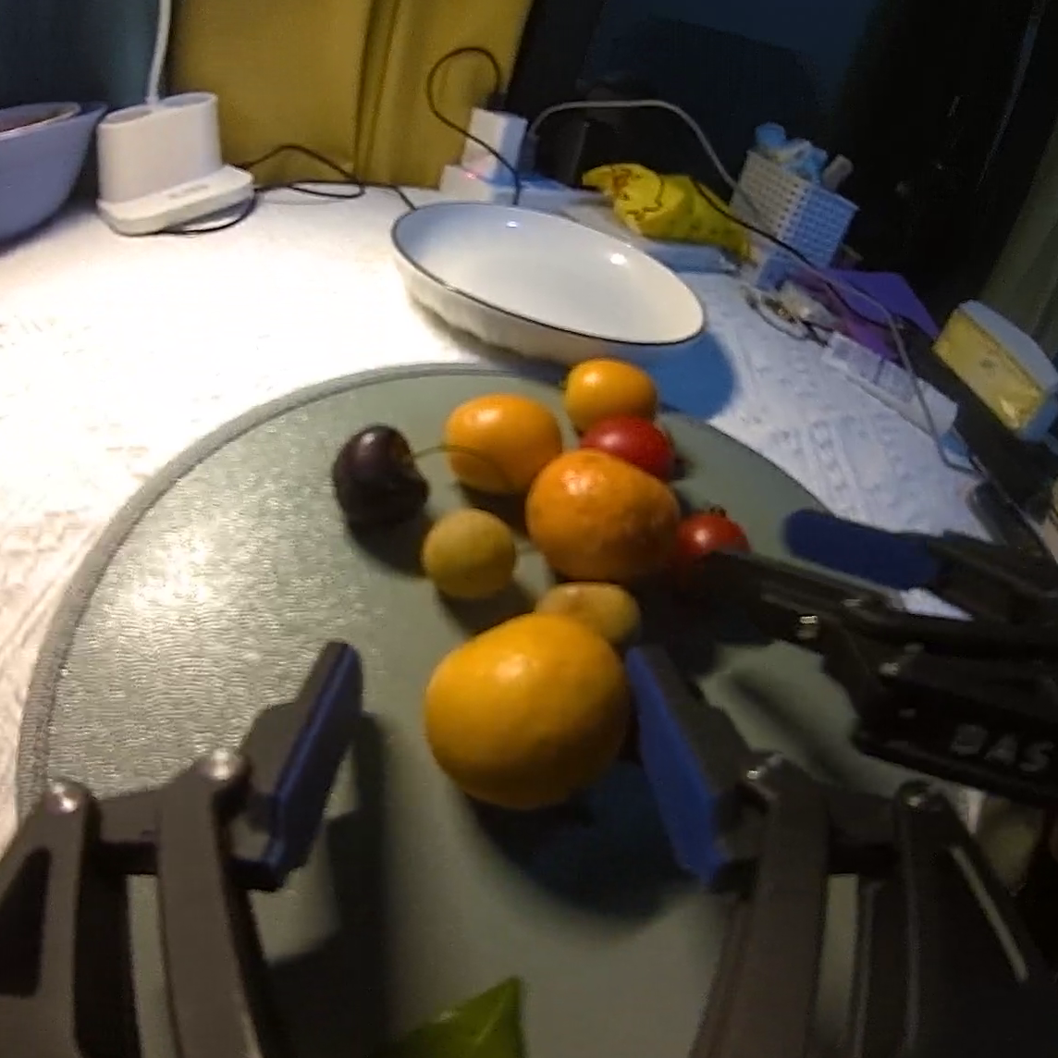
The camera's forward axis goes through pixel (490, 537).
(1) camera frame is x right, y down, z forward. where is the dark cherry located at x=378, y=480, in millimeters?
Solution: -31, -10, 157
